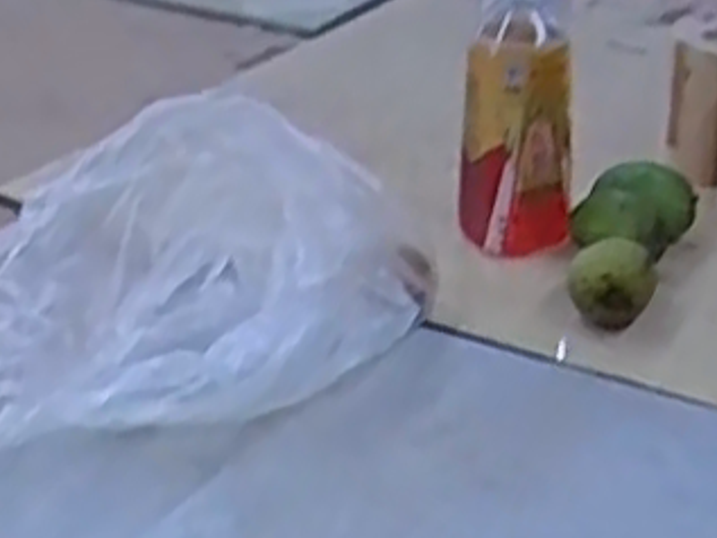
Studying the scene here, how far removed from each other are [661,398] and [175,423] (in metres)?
0.257

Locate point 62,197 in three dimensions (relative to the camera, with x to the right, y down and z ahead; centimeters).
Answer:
(-15.3, -3.7, 72.6)

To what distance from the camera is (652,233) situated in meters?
0.841

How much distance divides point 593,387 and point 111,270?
10.48 inches

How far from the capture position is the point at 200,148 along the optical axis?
0.779 meters

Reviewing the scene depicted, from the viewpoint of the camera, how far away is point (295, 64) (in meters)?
1.264

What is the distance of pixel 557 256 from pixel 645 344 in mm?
117

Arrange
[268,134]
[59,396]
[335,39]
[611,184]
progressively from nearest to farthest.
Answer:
[59,396] < [268,134] < [611,184] < [335,39]

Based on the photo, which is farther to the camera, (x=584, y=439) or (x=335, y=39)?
(x=335, y=39)

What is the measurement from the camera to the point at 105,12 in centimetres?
133.8

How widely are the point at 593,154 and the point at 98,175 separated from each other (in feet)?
2.427

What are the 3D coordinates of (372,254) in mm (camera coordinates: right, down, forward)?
(8, -8, 752)

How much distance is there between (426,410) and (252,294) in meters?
0.125

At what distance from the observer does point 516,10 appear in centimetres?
83.9

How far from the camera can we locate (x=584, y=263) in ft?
2.556

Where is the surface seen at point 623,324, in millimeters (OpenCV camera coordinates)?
(150, 31, 771)

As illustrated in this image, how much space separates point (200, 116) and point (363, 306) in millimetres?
143

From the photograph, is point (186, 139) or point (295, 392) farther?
point (186, 139)

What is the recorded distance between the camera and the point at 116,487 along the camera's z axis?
67.1 centimetres

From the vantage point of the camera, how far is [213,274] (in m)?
0.819

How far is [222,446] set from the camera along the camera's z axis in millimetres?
713

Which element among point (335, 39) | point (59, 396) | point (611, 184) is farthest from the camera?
point (335, 39)

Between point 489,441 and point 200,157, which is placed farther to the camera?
point 200,157
